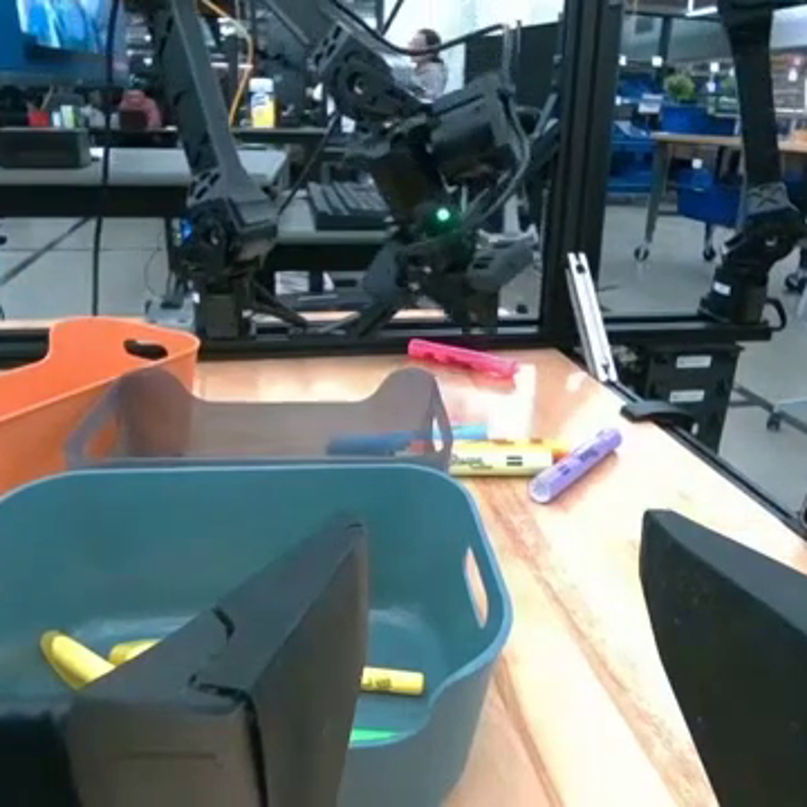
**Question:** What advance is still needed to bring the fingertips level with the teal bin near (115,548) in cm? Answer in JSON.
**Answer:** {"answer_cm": 20}

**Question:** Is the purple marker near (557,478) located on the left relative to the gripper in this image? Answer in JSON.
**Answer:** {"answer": false}

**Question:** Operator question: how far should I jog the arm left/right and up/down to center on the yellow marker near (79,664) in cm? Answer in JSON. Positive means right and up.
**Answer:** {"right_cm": -16, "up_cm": -15}

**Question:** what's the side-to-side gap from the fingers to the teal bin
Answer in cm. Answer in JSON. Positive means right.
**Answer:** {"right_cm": -16}

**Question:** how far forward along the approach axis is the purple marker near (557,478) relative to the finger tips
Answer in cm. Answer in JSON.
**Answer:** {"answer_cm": 35}

